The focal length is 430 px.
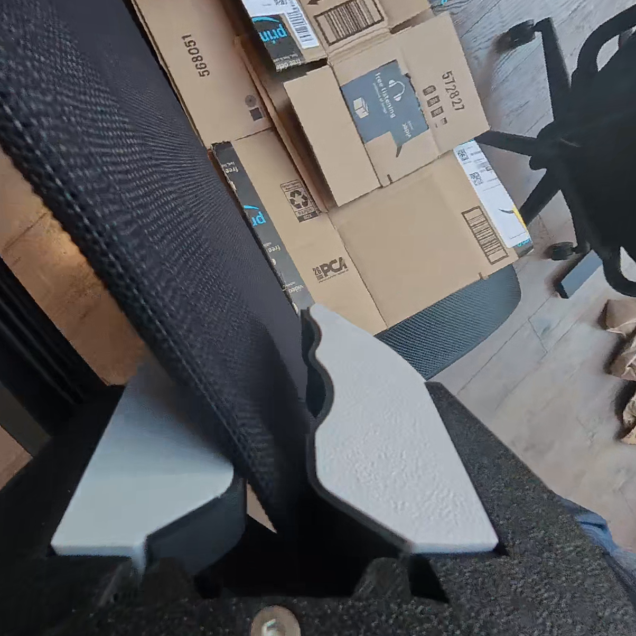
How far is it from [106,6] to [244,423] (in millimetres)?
150

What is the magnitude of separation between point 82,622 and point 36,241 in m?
1.021

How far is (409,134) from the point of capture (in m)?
0.554

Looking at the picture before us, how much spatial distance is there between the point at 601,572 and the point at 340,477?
1.50 inches

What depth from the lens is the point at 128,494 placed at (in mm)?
66

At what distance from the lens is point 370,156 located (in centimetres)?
54.0

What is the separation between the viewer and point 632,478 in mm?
1935

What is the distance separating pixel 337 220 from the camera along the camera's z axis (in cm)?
53.4

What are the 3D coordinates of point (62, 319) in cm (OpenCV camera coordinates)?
(-58.3, 0.5, 90.4)

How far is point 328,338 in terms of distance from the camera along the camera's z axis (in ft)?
0.360

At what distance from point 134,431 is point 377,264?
1.564 ft

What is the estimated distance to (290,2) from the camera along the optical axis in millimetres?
503

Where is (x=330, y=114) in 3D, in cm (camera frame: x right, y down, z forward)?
(0.8, -23.5, 51.4)

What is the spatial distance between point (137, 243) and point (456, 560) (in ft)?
0.224

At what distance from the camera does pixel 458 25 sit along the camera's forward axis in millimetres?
1203

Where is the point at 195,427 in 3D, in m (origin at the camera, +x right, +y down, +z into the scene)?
(-0.025, 0.022, 0.080)

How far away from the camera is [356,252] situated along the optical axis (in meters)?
0.532
